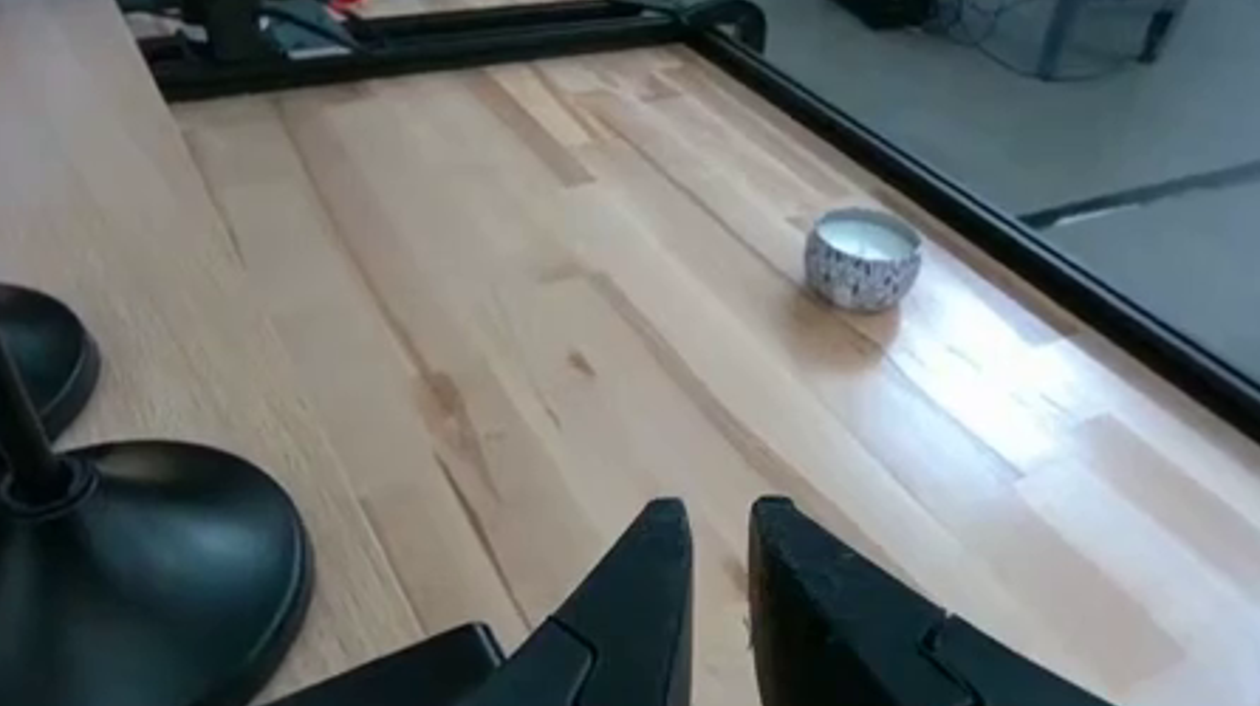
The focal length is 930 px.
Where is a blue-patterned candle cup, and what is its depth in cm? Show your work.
Pixel: (865, 244)
Opposite edges: (806, 248), (917, 270)
Apparent span = √((917 − 806)² + (270 − 248)²) = 113 px
True span ≈ 6.0 cm
Depth = focal length × true span / apparent span = 930 × 6.0 / 113 = 49.4 cm
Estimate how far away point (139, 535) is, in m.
0.138
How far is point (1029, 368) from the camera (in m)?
0.479
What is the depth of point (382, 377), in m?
0.428
